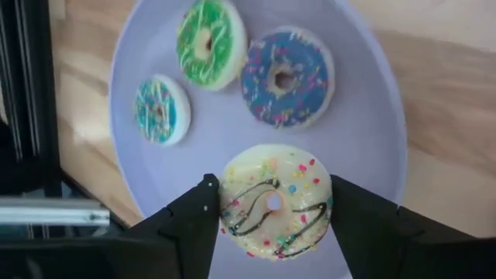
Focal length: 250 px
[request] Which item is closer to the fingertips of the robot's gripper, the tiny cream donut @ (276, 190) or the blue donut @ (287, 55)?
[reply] The tiny cream donut
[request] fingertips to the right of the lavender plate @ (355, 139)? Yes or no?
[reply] No
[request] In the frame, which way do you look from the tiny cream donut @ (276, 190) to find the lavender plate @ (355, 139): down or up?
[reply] Up
